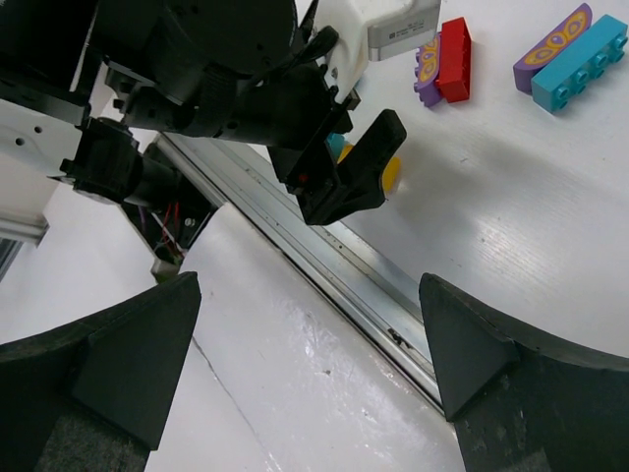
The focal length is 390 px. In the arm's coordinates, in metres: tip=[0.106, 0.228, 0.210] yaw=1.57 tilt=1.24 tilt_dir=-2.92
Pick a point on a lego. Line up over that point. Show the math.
Lego: pixel (455, 63)
Going straight down, the gripper lands at: (447, 319)
Gap right in the image ~ 0.035 m
Gap up in the image ~ 0.208 m
Image right, in the arm's axes = (cos(yaw), sin(yaw)) = (cos(1.57), sin(1.57)) = (0.001, 1.000)
Image up, in the arm's axes = (-sin(yaw), cos(yaw)) = (-1.000, 0.001)
Move = gap right * image right + gap up * image up = 0.035 * (0.001, 1.000) + 0.208 * (-1.000, 0.001) = (-0.208, 0.035) m
Goal = tip + move = (0.106, 0.228) + (-0.208, 0.035) = (-0.102, 0.263) m
Length of the move = sqrt((-0.208)**2 + 0.035**2) = 0.211 m
Lined up already (within 0.02 m)? 0.211 >= 0.02, so no
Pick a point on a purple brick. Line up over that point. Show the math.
Purple brick: pixel (427, 73)
Going straight down, the gripper lands at: (447, 319)
Gap right in the image ~ 0.010 m (as if seen from straight overhead; perspective puts the point's pixel left of the landing spot)
Gap up in the image ~ 0.208 m
Image right, in the arm's axes = (cos(yaw), sin(yaw)) = (cos(1.57), sin(1.57)) = (0.001, 1.000)
Image up, in the arm's axes = (-sin(yaw), cos(yaw)) = (-1.000, 0.001)
Move = gap right * image right + gap up * image up = 0.010 * (0.001, 1.000) + 0.208 * (-1.000, 0.001) = (-0.208, 0.010) m
Goal = tip + move = (0.106, 0.228) + (-0.208, 0.010) = (-0.102, 0.238) m
Length of the move = sqrt((-0.208)**2 + 0.010**2) = 0.208 m
Lined up already (within 0.02 m)? 0.208 >= 0.02, so no
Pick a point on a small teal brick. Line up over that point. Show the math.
Small teal brick: pixel (582, 63)
Going straight down, the gripper lands at: (447, 319)
Gap right in the image ~ 0.120 m
Gap up in the image ~ 0.172 m
Image right, in the arm's axes = (cos(yaw), sin(yaw)) = (cos(1.57), sin(1.57)) = (0.001, 1.000)
Image up, in the arm's axes = (-sin(yaw), cos(yaw)) = (-1.000, 0.001)
Move = gap right * image right + gap up * image up = 0.120 * (0.001, 1.000) + 0.172 * (-1.000, 0.001) = (-0.172, 0.120) m
Goal = tip + move = (0.106, 0.228) + (-0.172, 0.120) = (-0.066, 0.348) m
Length of the move = sqrt((-0.172)**2 + 0.120**2) = 0.210 m
Lined up already (within 0.02 m)? 0.210 >= 0.02, so no
